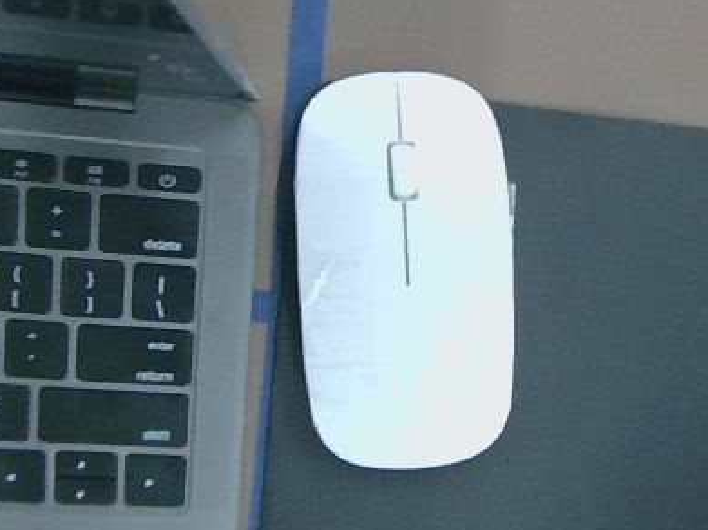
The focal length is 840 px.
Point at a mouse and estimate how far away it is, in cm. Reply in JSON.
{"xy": [404, 245], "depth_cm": 23.9}
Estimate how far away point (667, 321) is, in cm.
25.4
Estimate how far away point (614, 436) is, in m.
0.26
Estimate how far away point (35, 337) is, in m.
0.23
